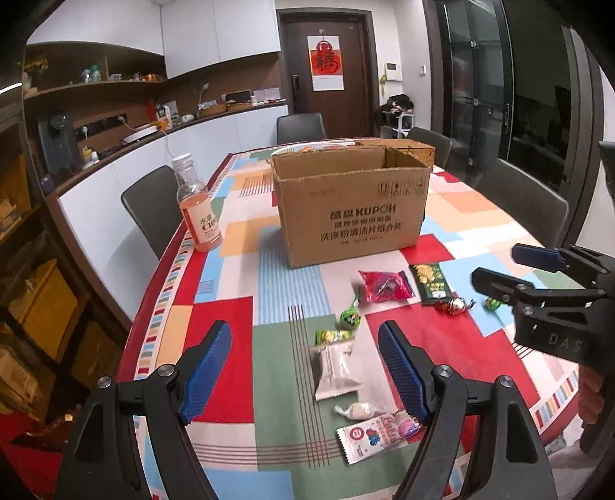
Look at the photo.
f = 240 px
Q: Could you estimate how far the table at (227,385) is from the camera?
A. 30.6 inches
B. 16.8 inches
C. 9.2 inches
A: C.
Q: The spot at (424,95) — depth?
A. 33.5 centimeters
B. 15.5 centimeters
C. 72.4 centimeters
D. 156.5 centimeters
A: D.
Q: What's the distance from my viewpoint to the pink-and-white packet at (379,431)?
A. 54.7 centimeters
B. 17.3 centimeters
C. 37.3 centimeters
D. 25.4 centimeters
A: B.
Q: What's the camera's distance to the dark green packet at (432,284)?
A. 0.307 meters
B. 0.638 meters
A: A.
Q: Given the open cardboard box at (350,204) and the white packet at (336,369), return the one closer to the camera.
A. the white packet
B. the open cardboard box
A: A.
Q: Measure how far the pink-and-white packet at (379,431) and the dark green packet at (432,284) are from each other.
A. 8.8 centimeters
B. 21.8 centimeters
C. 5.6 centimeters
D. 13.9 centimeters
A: B.
